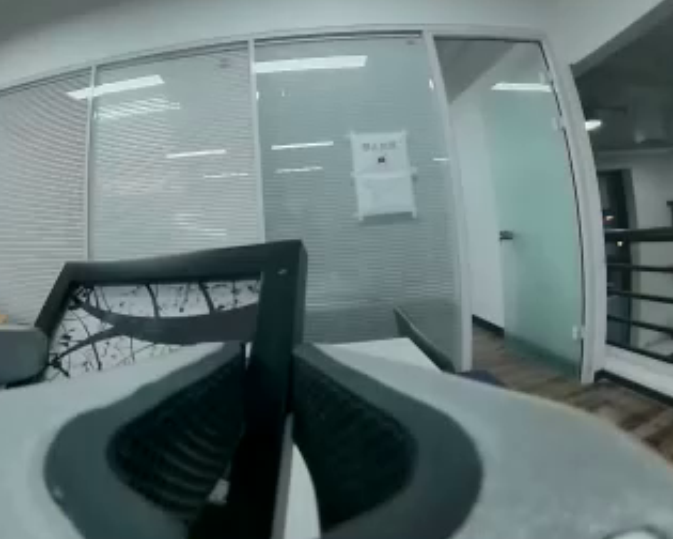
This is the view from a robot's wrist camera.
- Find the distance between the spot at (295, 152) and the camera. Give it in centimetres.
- Roughly 176.2 cm from the viewpoint.
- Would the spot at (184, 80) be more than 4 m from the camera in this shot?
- nope
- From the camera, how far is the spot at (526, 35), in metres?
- Approximately 1.857 m.
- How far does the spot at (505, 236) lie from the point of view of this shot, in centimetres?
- It's roughly 294.1 cm from the lens.
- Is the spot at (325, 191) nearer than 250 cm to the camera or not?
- yep
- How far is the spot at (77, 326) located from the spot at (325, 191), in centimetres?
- About 173.5 cm, straight-line.
